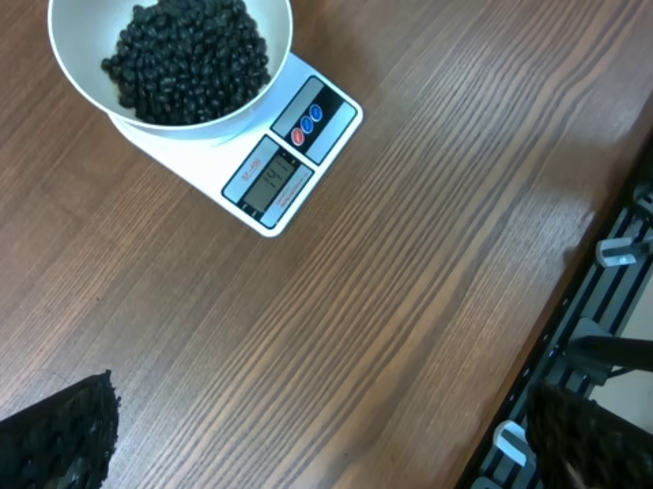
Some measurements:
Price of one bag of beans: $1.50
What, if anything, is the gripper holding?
Nothing

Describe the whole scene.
A white bowl of small black beans sits on a white digital kitchen scale near the top left of a brown wood-grain surface. Dark gripper fingers show at the bottom corners, and a black slotted structure runs along the right edge.

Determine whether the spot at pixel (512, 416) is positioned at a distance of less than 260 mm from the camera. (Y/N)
N

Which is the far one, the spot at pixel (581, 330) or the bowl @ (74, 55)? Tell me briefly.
Farther: the spot at pixel (581, 330)

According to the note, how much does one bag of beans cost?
$1.50

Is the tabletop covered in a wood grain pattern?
Yes, it is.

